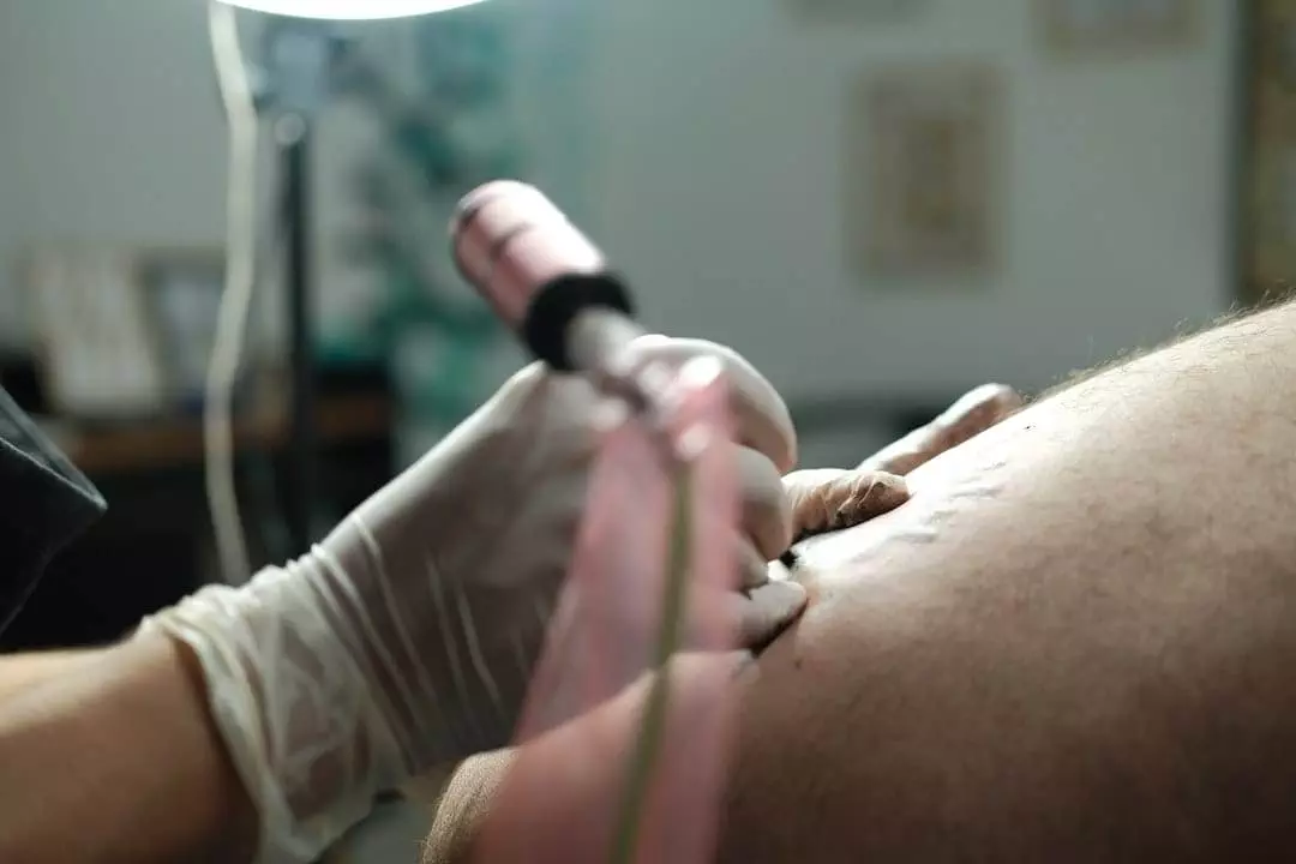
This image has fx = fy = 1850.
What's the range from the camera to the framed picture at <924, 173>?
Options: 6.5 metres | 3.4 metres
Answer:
3.4 metres
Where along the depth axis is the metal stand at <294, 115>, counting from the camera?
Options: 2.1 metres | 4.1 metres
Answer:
2.1 metres
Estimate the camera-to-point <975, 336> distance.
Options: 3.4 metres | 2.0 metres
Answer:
3.4 metres
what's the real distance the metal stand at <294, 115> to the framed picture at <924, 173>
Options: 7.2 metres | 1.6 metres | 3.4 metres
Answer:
1.6 metres
